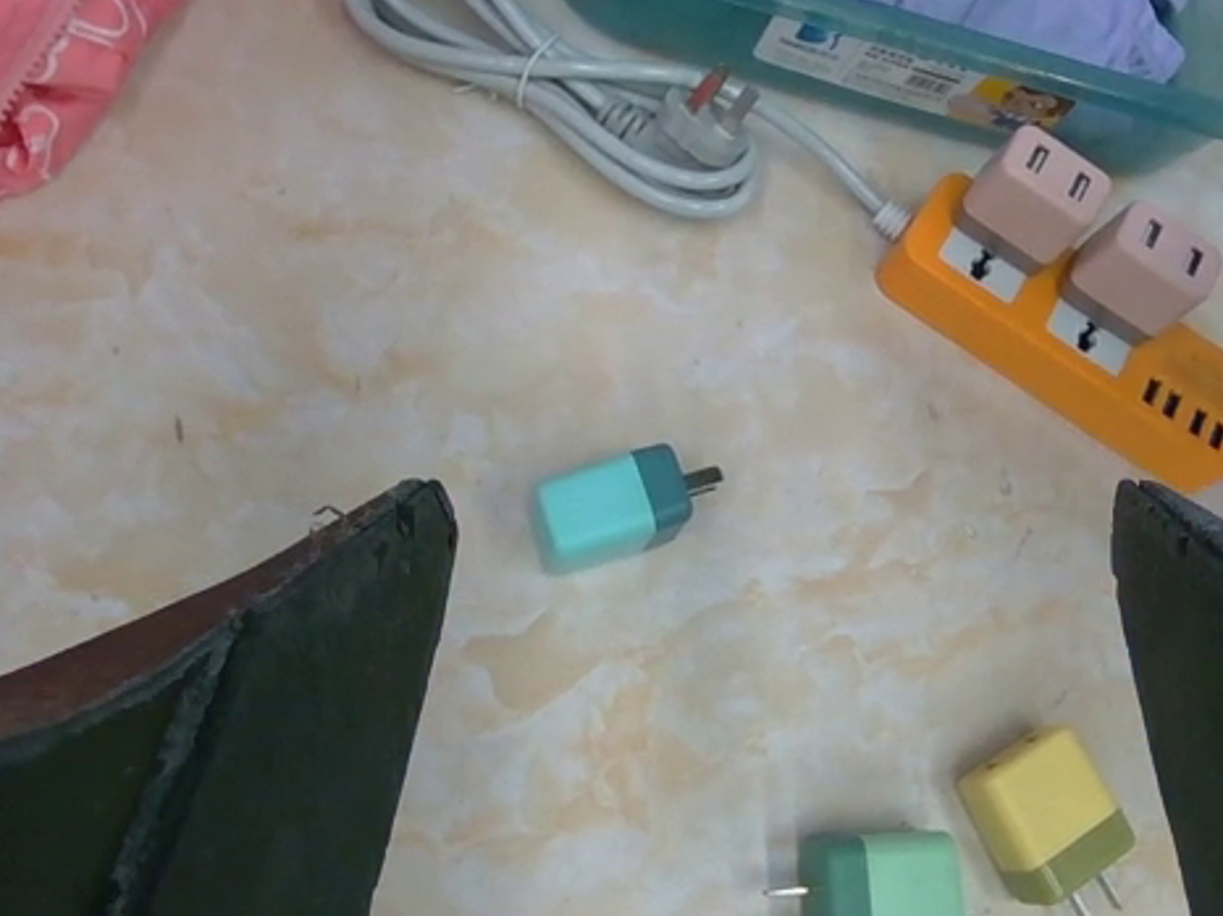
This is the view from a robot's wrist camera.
Operator: Suppose a bug flipped the camera feed horizontally. Would the orange plastic power strip then show up to the left or right of the plug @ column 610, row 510?
(a) right (b) left
Robot: (b)
Operator: Someone meant to say 'the right one' of the plug and the orange plastic power strip, as the camera sees them, but said 'the left one' by mistake. Which did they intend, the orange plastic power strip or the plug?
(a) the plug (b) the orange plastic power strip
Robot: (b)
